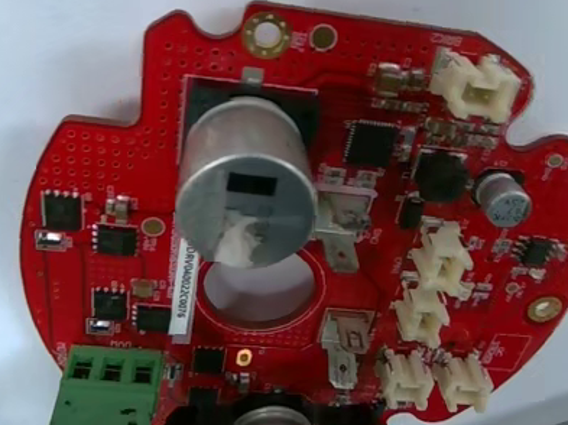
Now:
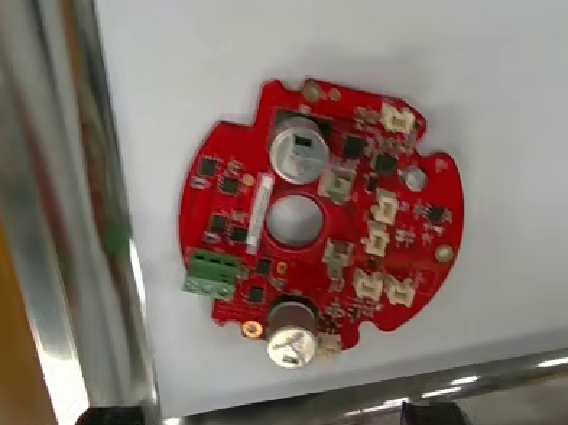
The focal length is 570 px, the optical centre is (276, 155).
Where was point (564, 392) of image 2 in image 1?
out of view
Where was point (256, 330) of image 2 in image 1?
out of view
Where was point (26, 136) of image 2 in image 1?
out of view
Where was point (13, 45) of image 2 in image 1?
out of view
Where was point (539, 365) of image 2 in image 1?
out of view
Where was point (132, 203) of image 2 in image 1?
out of view
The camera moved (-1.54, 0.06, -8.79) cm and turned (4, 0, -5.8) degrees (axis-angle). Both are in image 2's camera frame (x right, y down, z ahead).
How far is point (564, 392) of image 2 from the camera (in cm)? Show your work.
Same point in image 1: out of view, so can't triangulate
Depth by eye ≈ 21.7 cm
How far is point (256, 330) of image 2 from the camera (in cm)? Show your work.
Same point in image 1: out of view, so can't triangulate
Depth by eye ≈ 19.3 cm
